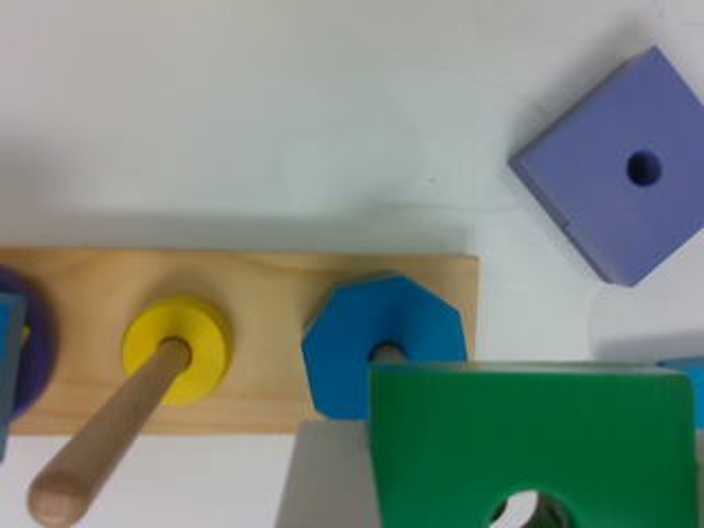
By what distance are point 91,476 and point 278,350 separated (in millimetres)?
164

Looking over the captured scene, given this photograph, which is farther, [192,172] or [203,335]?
[192,172]

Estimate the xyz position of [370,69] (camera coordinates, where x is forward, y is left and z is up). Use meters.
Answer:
(0.324, -0.009, 0.093)

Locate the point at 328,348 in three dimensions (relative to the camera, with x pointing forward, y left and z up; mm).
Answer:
(288, 10, -37)

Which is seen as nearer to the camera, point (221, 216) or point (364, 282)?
point (364, 282)

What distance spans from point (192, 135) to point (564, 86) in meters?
0.18

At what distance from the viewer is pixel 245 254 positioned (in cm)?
31.1

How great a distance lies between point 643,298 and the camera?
345 mm

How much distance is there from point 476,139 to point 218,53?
5.10 inches

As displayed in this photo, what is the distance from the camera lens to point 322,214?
32.8cm

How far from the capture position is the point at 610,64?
1.090 ft

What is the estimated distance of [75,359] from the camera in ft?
1.01

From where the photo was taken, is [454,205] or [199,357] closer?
[199,357]

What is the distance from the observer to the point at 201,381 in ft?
0.96

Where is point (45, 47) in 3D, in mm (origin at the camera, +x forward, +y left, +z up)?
(312, 141, 99)

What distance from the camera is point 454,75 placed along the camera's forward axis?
32.7 centimetres

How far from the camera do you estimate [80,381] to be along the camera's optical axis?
0.31 meters

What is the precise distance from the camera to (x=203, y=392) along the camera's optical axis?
0.29 meters

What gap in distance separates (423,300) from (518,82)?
0.12m

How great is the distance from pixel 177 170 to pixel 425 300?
13.3cm

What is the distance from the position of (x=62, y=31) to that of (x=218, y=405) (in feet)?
0.61
